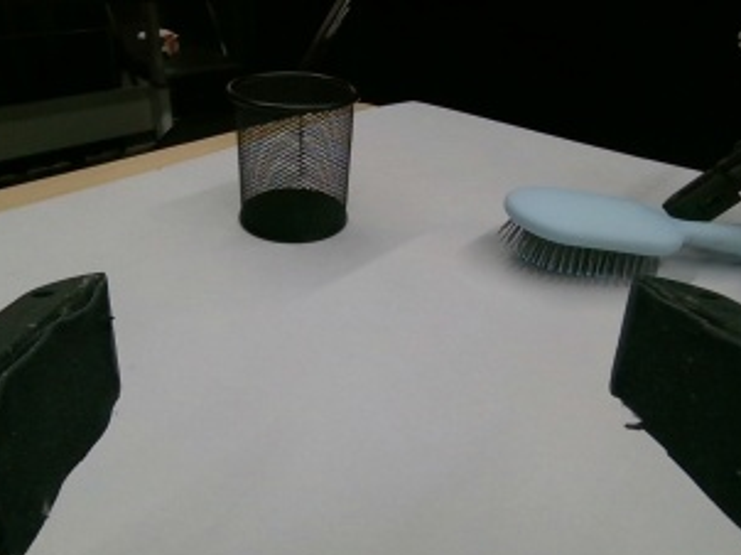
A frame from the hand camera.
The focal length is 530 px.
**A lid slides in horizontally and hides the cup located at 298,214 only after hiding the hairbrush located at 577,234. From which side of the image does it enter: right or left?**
Right.

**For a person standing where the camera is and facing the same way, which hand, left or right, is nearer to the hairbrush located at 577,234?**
Right.

